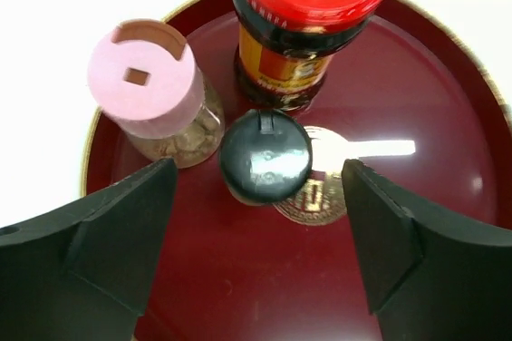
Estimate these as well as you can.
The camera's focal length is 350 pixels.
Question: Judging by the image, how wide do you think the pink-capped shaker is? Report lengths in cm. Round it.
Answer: 4 cm

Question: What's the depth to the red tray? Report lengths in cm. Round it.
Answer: 24 cm

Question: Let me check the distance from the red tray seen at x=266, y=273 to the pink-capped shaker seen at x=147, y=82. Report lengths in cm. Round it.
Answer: 16 cm

